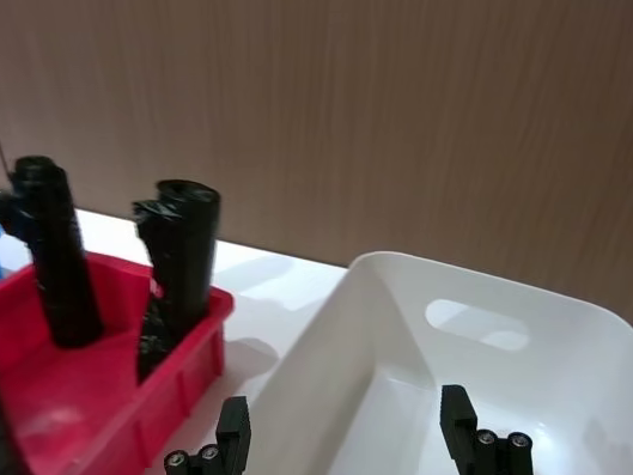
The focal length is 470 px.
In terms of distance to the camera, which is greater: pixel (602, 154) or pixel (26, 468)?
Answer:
pixel (602, 154)
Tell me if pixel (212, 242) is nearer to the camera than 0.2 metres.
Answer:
no
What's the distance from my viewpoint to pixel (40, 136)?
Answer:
0.608 metres
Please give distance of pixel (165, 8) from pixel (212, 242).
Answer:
0.289 metres
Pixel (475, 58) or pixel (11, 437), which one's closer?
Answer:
pixel (11, 437)
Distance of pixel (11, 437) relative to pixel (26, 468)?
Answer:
0.026 metres
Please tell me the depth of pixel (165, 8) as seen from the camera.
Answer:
0.483 metres
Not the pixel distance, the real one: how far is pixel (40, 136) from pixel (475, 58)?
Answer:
0.525 metres
